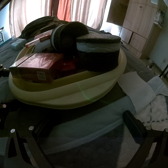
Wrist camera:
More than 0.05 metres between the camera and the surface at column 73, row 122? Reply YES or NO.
YES
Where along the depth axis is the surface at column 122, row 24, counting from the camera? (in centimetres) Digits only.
133.0
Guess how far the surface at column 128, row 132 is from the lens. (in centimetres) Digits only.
8.1
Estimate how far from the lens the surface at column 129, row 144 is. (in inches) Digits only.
2.8
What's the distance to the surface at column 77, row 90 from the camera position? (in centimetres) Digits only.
8.2
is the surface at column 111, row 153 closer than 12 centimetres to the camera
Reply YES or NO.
YES
